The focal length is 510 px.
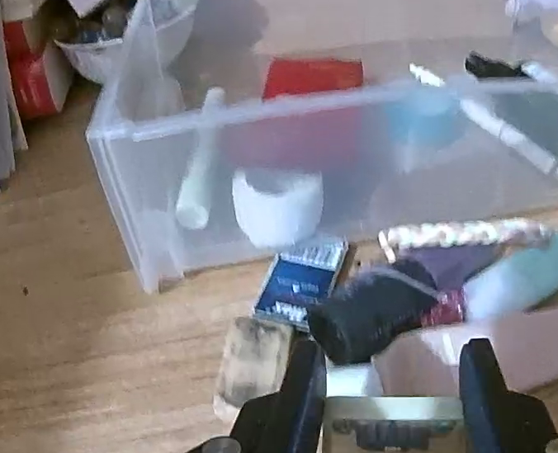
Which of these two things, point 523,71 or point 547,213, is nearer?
point 547,213

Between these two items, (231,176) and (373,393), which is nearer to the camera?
(373,393)

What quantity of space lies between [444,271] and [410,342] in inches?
1.34

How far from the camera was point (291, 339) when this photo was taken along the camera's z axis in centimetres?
18.3

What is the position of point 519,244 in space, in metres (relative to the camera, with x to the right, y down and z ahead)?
(0.099, 0.008, 0.194)

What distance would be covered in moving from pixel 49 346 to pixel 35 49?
196 mm

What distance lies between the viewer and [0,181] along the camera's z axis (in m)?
0.290

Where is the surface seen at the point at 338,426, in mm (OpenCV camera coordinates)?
(12, 45, 109)

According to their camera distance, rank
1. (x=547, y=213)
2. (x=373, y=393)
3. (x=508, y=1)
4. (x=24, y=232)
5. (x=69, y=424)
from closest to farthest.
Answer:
(x=373, y=393), (x=69, y=424), (x=547, y=213), (x=24, y=232), (x=508, y=1)

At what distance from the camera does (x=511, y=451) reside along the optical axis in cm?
7.0

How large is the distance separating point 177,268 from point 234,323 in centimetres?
3.9

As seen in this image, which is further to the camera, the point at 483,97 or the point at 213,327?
the point at 213,327

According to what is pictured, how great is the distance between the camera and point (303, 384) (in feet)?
0.323

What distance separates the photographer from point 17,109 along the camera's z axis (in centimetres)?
30.6

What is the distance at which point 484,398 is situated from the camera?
0.281 feet

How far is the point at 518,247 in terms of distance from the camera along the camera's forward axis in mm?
196

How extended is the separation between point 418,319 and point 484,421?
0.090 m

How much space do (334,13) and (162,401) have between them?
0.791ft

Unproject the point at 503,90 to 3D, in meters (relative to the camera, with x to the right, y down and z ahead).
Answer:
(0.082, -0.052, 0.171)

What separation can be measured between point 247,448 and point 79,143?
10.84 inches

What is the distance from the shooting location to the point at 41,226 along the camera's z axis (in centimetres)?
25.6

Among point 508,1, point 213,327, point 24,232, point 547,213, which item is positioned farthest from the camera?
point 508,1

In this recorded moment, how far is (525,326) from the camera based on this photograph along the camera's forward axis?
0.169 m
